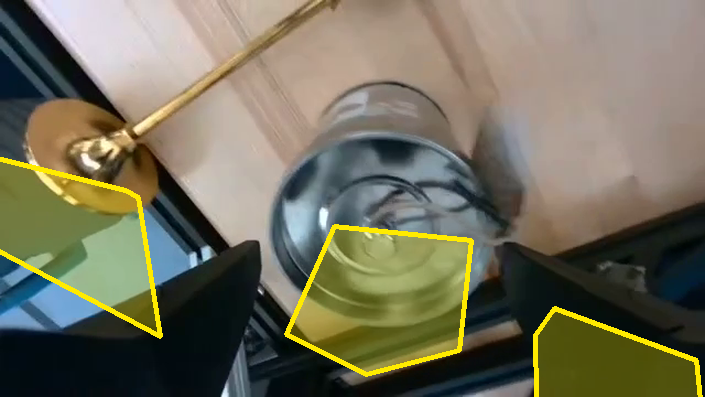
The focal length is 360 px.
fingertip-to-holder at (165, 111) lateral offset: Left by 10.0 centimeters
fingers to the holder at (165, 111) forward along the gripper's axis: 7.8 centimeters
